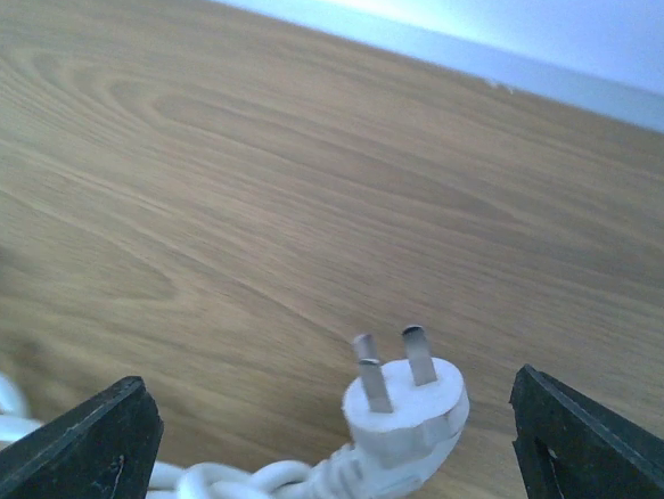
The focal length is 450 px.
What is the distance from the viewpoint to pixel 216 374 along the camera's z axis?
160 millimetres

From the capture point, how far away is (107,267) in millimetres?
174

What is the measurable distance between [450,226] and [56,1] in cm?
22.5

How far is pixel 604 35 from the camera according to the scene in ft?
0.631

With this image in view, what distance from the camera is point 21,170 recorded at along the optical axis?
0.189 metres

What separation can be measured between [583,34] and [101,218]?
8.75 inches

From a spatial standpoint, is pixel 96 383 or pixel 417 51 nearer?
pixel 96 383

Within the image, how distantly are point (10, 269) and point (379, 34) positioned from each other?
0.633ft

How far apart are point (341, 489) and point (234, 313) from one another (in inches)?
2.84

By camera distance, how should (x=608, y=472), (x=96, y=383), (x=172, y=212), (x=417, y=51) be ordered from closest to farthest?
(x=608, y=472)
(x=96, y=383)
(x=172, y=212)
(x=417, y=51)

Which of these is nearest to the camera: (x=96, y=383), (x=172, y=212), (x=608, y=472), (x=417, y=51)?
(x=608, y=472)

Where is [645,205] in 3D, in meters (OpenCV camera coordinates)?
(0.129, -0.018, 0.182)

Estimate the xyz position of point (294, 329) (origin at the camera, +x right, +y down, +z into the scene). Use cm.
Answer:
(-1.4, 3.0, 16.5)

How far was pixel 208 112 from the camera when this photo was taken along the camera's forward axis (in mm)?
199

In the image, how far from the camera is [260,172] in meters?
0.188

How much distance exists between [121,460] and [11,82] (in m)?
0.203

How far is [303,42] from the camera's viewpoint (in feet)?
0.697

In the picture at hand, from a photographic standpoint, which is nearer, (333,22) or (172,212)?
(172,212)

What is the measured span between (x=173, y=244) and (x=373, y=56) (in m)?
0.126

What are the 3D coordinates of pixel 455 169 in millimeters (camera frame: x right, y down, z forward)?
(52, -34, 188)

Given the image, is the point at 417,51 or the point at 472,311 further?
the point at 417,51

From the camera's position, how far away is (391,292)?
0.557 ft

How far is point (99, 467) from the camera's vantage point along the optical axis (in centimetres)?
7.5
